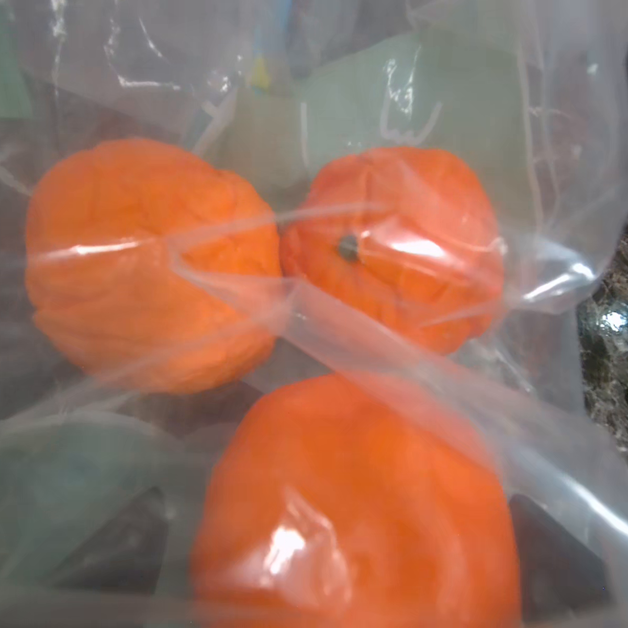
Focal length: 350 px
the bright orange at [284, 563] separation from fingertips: 3.3 centimetres
